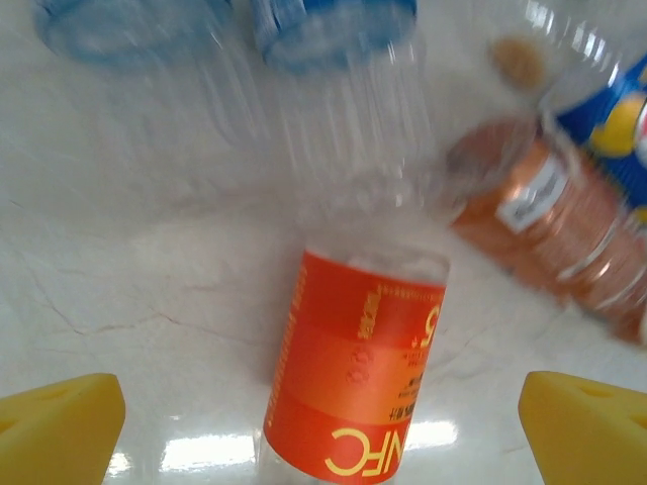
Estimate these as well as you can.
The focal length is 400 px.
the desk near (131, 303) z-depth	17.5 centimeters.
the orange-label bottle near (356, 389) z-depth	13.5 centimeters.
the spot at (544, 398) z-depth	8.5 centimeters.
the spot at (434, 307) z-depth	14.3 centimeters.
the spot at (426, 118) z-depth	20.3 centimeters.
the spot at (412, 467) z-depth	20.6 centimeters.
